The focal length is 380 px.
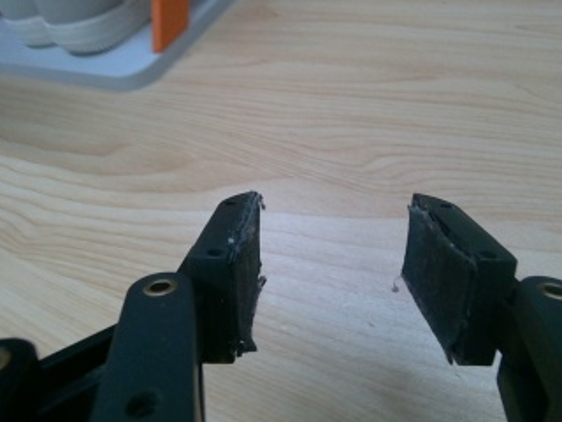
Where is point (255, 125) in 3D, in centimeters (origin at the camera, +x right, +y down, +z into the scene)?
(-1.5, -5.0, 22.5)

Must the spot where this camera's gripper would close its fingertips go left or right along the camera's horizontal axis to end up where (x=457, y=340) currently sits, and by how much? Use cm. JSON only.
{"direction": "right", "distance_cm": 2.1}

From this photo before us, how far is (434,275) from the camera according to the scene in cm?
8.7

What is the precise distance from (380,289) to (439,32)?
190 mm

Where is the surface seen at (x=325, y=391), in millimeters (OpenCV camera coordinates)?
(16, 63, 132)

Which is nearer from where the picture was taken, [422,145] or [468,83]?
[422,145]

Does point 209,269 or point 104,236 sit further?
point 104,236

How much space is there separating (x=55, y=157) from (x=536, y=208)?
10.49 inches

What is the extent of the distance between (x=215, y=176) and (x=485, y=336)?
0.158 meters

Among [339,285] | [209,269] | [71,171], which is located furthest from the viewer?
[71,171]

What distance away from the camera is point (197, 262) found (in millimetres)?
75

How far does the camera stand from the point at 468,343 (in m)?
0.076

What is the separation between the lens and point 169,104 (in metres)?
0.255

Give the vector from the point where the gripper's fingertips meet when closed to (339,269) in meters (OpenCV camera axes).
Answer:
(0.009, 0.018, 0.047)

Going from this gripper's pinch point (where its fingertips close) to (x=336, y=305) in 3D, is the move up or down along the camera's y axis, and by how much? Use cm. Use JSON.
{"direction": "down", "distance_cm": 3.1}

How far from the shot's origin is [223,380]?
0.141 metres

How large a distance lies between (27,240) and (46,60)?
0.576ft

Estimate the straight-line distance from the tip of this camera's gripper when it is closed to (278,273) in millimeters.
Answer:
58

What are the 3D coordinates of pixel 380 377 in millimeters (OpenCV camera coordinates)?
(35, 58, 131)

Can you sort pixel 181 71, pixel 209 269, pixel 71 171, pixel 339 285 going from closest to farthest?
pixel 209 269
pixel 339 285
pixel 71 171
pixel 181 71

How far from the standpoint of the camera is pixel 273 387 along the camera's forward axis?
13.6 centimetres

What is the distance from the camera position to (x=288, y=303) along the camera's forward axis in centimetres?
15.4

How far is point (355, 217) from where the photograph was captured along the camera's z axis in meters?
0.173

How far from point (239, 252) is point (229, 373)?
8.2cm

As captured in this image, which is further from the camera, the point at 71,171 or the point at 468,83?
the point at 71,171

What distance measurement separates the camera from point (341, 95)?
22.6cm

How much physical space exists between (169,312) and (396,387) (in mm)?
96
